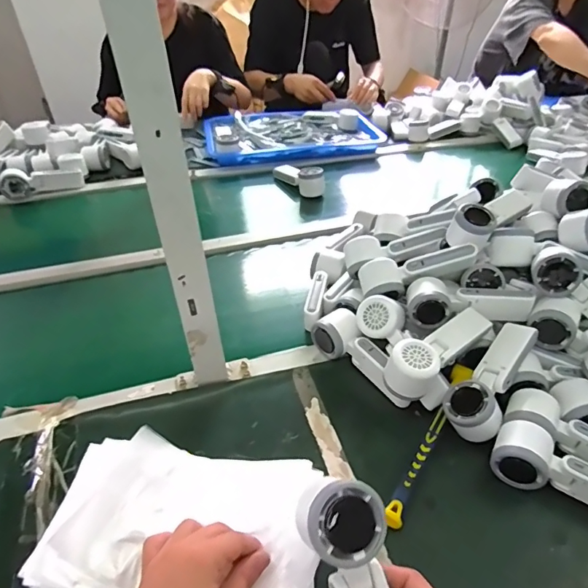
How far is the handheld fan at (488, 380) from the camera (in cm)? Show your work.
Edge pixels: (512, 323), (464, 439)
Real size ~ 15.5 cm
Size in the image = sqrt((512 - 464)**2 + (439 - 323)**2) = 126 px
Focal length ~ 450 px
Distance = focal length * real size / size in the image = 450 * 15.5 / 126 = 55.4 cm
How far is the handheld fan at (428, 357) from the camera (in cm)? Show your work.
Edge pixels: (470, 307), (392, 391)
Real size ~ 14.4 cm
Size in the image = sqrt((470 - 392)**2 + (391 - 307)**2) = 115 px
Distance = focal length * real size / size in the image = 450 * 14.4 / 115 = 56.3 cm
